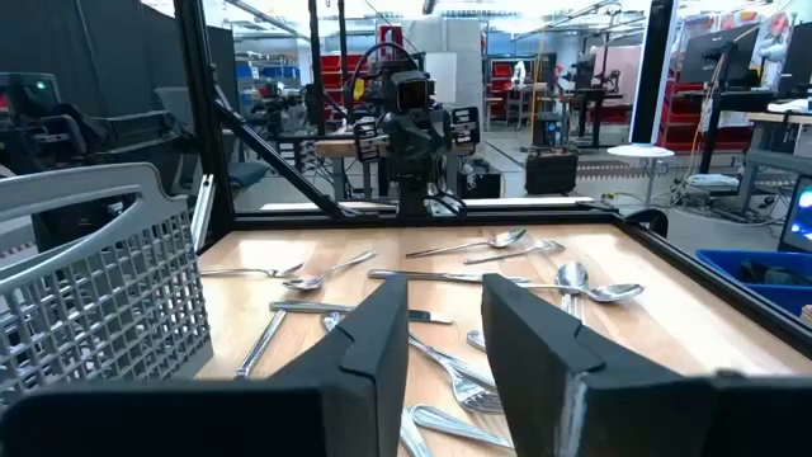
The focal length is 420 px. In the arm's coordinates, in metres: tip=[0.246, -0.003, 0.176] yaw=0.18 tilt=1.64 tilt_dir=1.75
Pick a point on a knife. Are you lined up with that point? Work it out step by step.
Knife: at (286, 305)
Going straight down, the gripper lands: below the image
Gap right in the image ~ -0.153 m
Gap up in the image ~ 0.341 m
Image right, in the arm's axes = (cos(yaw), sin(yaw)) = (cos(0.18), sin(0.18)) = (0.984, 0.179)
Image up, in the arm's axes = (-sin(yaw), cos(yaw)) = (-0.179, 0.984)
Move = gap right * image right + gap up * image up = -0.153 * (0.984, 0.179) + 0.341 * (-0.179, 0.984) = (-0.212, 0.308) m
New position = tip + move = (0.246, -0.003) + (-0.212, 0.308) = (0.034, 0.305) m
Distance to move = sqrt((-0.212)**2 + 0.308**2) = 0.374 m
Lined up (within 0.02 m)? 0.374 >= 0.02, so no
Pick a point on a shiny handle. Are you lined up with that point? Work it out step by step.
Shiny handle: at (429, 418)
Going straight down, the gripper lands: below the image
Gap right in the image ~ 0.007 m
Gap up in the image ~ 0.164 m
Image right, in the arm's axes = (cos(yaw), sin(yaw)) = (cos(0.18), sin(0.18)) = (0.984, 0.179)
Image up, in the arm's axes = (-sin(yaw), cos(yaw)) = (-0.179, 0.984)
Move = gap right * image right + gap up * image up = 0.007 * (0.984, 0.179) + 0.164 * (-0.179, 0.984) = (-0.022, 0.163) m
New position = tip + move = (0.246, -0.003) + (-0.022, 0.163) = (0.224, 0.160) m
Distance to move = sqrt((-0.022)**2 + 0.163**2) = 0.164 m
Lined up (within 0.02 m)? 0.164 >= 0.02, so no
